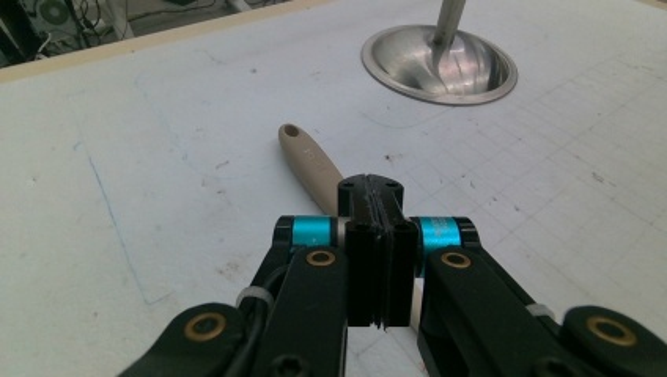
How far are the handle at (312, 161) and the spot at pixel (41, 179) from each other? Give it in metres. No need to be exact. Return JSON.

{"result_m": 0.17}

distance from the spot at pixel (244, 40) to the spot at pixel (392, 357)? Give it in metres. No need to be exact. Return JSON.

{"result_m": 0.32}

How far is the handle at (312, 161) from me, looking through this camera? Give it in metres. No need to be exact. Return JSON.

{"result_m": 0.22}

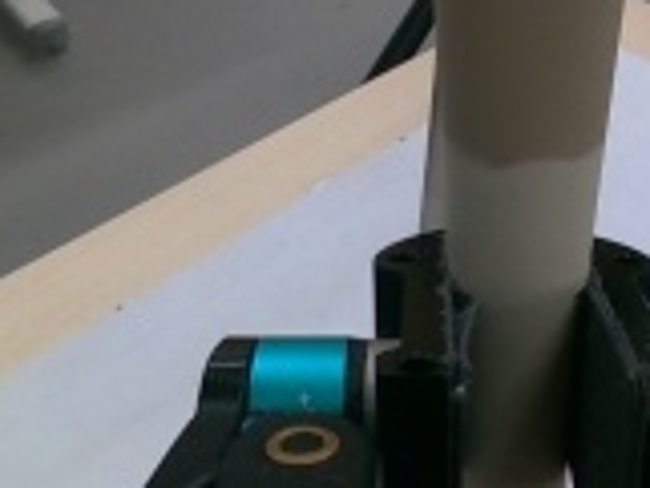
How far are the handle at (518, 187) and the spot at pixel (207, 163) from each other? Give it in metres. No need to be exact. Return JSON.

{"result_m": 1.46}

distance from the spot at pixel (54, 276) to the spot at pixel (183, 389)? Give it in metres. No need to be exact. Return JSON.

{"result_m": 0.11}

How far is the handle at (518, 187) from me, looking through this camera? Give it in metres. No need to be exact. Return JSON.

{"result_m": 0.08}

